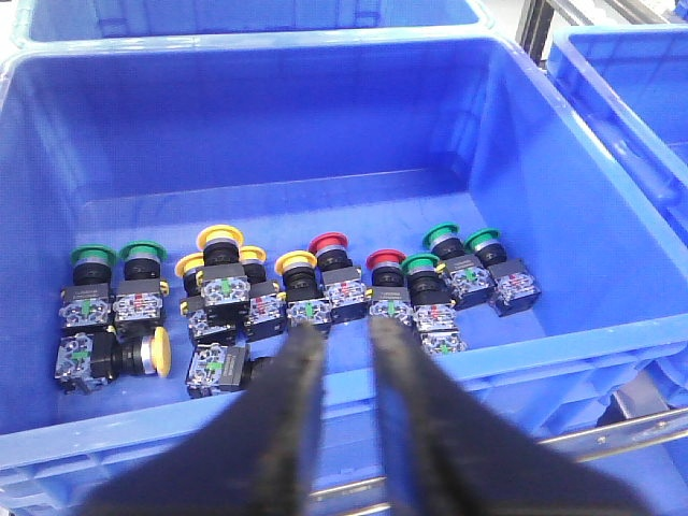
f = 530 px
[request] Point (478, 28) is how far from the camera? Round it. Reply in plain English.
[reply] 0.49m.
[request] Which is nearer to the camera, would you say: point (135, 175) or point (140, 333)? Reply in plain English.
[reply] Point (140, 333) sits closer.
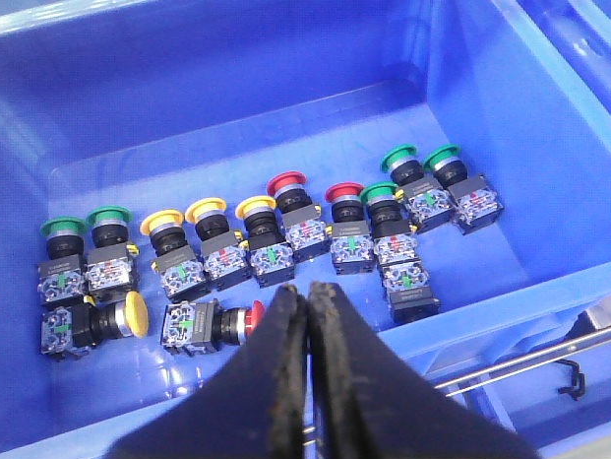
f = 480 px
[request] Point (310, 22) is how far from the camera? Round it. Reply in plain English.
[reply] 0.43m.
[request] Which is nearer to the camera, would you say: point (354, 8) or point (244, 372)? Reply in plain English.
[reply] Point (244, 372) sits closer.
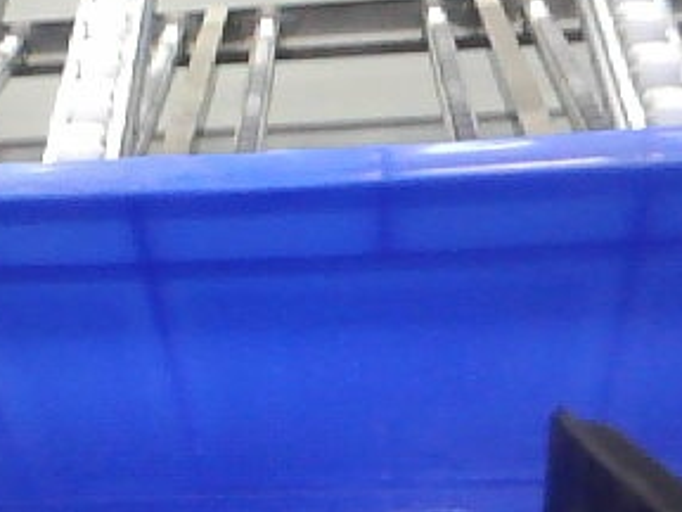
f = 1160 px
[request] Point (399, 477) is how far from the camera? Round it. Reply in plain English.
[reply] 0.43m.
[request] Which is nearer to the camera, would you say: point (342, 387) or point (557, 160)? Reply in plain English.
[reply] Point (557, 160) sits closer.
